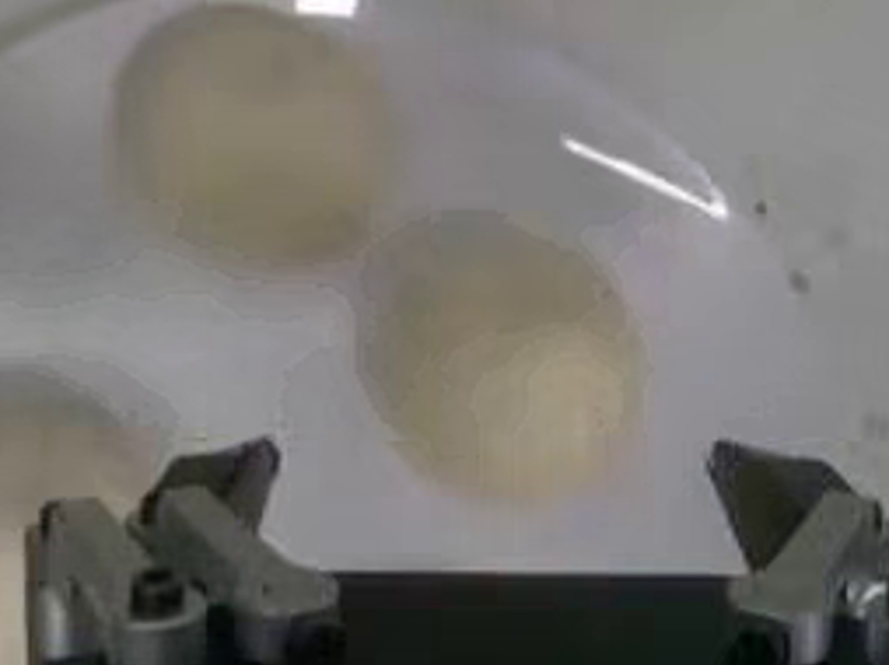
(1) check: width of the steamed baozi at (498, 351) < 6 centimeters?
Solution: nope
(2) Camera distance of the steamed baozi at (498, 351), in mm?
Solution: 358 millimeters
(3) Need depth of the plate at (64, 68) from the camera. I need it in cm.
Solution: 33.5 centimeters
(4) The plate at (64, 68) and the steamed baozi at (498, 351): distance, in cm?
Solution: 15.6 centimeters
